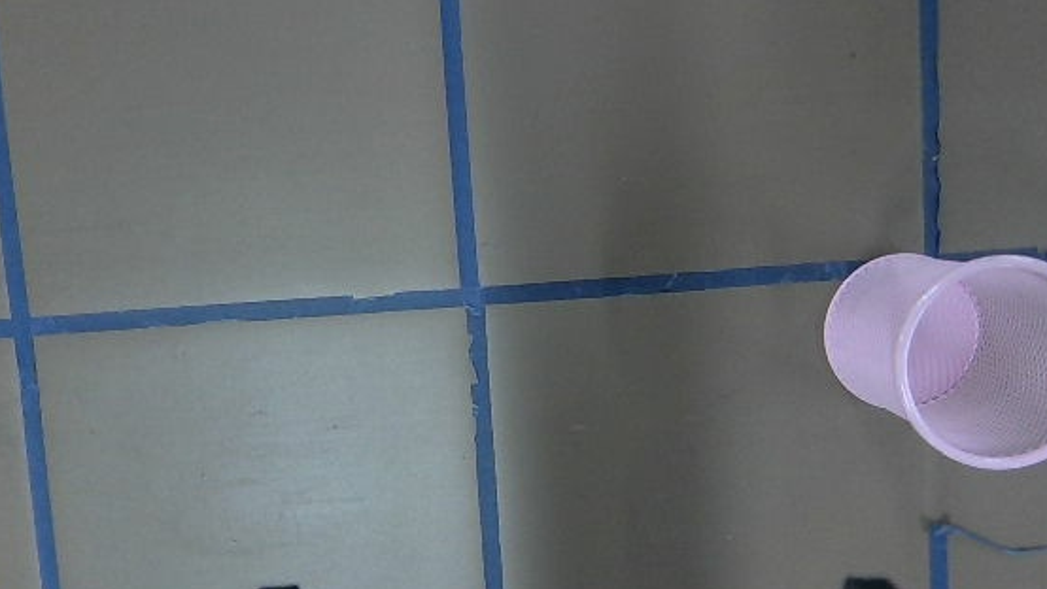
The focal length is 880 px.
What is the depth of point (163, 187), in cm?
46.0
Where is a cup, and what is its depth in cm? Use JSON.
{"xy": [978, 350], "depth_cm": 45.9}
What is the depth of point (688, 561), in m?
0.474
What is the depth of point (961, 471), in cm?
46.8
